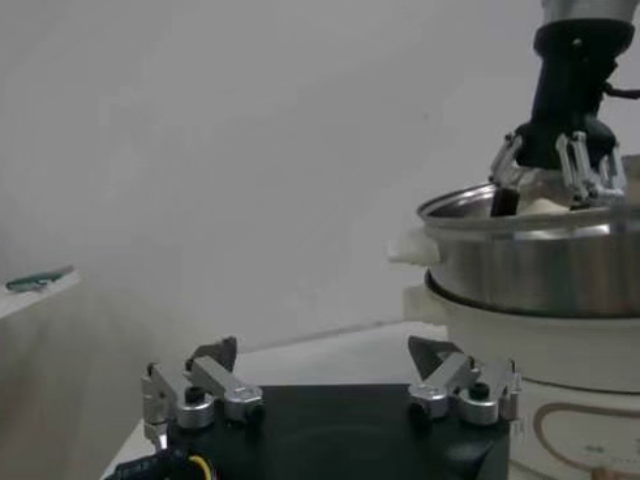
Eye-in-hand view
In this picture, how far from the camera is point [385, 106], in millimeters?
679 millimeters.

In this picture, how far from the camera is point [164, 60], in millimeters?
661 millimeters.

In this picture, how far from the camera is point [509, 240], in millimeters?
309 millimeters.

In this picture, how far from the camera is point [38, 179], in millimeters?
688 millimeters.

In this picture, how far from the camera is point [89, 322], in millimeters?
733 millimeters.

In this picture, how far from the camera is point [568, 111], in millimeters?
364 millimeters.

